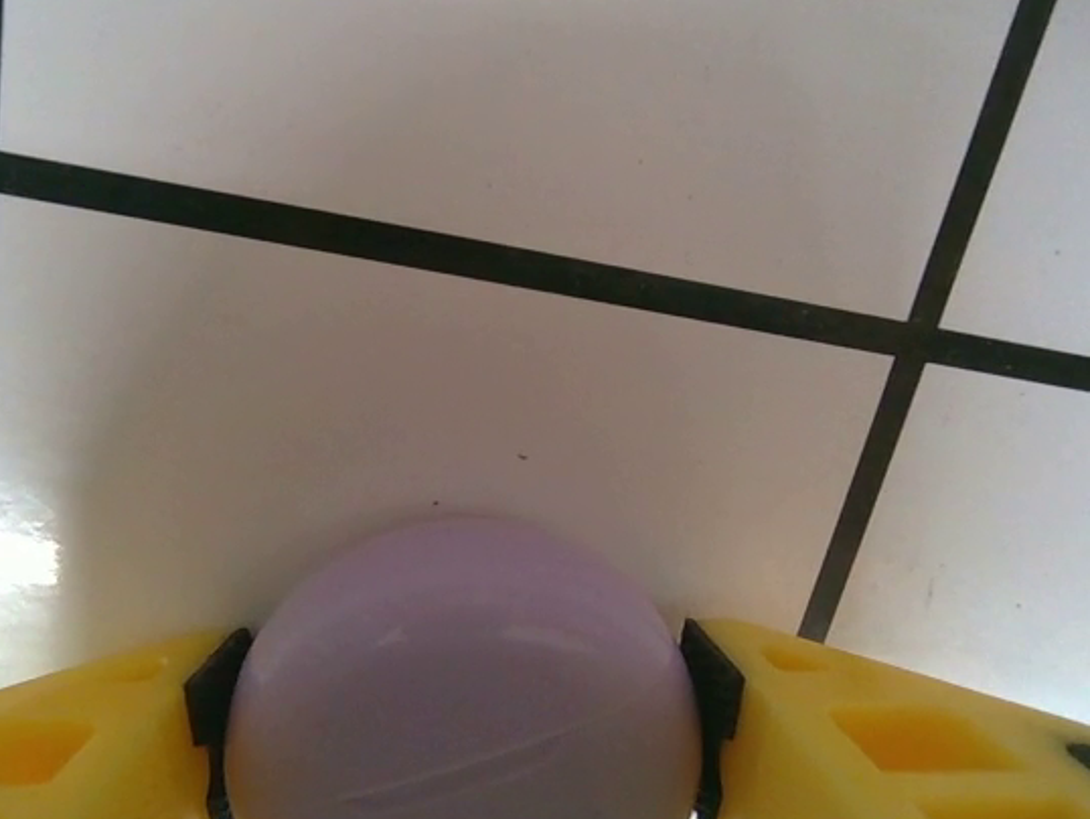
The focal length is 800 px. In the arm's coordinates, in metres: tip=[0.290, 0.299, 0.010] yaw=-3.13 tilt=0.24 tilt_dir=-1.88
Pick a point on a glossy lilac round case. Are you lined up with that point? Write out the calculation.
Glossy lilac round case: pixel (462, 749)
Where the gripper would land: (458, 666)
Gap right in the picture ≈ -0.001 m
Gap up in the picture ≈ 0.003 m
Picture right, in the arm's axes = (cos(yaw), sin(yaw)) = (cos(-3.13), sin(-3.13)) = (-1.000, -0.012)
Picture up, in the arm's axes = (-sin(yaw), cos(yaw)) = (0.012, -1.000)
Move = gap right * picture right + gap up * picture up = -0.001 * (-1.000, -0.012) + 0.003 * (0.012, -1.000) = (0.001, -0.003) m
Target = tip + move = (0.290, 0.299) + (0.001, -0.003) = (0.291, 0.296) m
Length of the move = sqrt(0.001^2 + (-0.003)^2) = 0.003 m
Lined up (within 0.02 m)? 0.003 < 0.02, so yes
